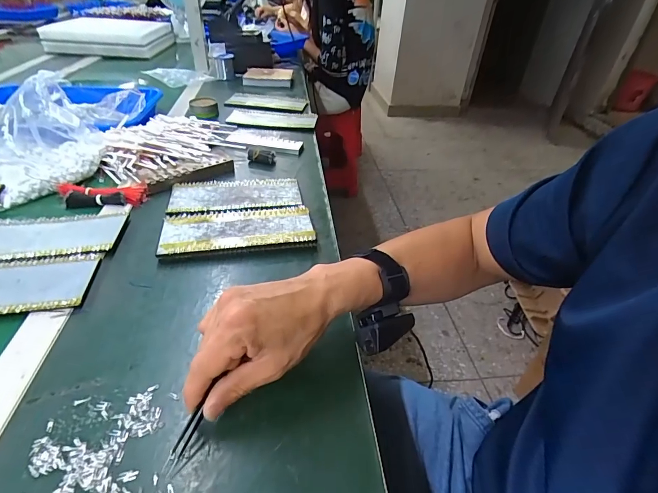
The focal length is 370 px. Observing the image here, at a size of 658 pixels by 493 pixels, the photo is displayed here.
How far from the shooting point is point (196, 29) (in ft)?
3.490

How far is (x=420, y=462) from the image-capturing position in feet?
1.505

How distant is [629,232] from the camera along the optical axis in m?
0.230

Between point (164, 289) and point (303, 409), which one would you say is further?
point (164, 289)

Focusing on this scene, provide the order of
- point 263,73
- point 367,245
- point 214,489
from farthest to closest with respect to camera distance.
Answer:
point 367,245 → point 263,73 → point 214,489

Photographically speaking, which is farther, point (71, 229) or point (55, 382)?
point (71, 229)

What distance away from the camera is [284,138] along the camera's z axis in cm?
74.9

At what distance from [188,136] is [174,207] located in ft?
0.661

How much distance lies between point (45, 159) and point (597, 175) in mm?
714

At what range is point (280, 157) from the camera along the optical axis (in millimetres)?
691

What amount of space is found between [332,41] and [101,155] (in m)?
1.232

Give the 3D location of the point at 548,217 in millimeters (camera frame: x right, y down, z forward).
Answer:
(188, -25, 313)

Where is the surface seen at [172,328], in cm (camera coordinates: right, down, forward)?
(-16.2, 8.5, 38.0)

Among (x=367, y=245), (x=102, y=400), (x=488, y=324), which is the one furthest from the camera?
(x=367, y=245)

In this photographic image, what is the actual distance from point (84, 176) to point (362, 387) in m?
0.549

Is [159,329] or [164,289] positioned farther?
[164,289]

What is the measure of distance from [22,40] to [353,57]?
4.219ft

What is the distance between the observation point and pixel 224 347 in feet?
0.887

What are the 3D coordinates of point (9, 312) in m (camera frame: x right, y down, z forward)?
(-0.329, 0.068, 0.377)

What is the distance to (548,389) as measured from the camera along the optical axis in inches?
12.38

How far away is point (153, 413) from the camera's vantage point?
30.9cm

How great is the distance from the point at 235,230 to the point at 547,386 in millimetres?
388

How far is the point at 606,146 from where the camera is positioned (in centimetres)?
26.8
